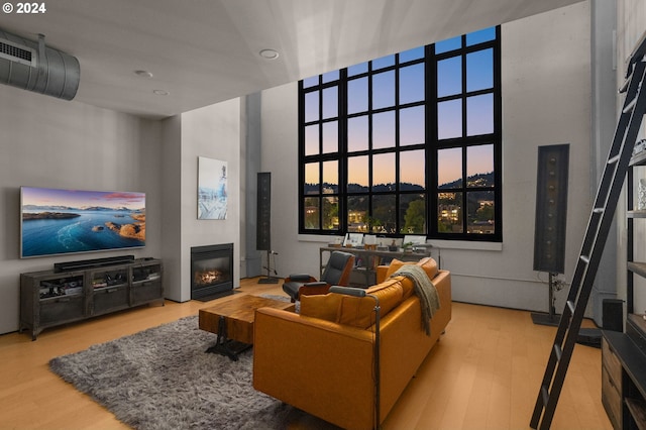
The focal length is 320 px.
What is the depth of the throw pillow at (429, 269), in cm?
333.2
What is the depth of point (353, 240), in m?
5.750
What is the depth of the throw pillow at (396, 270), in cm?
348.6
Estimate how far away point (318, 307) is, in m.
2.117
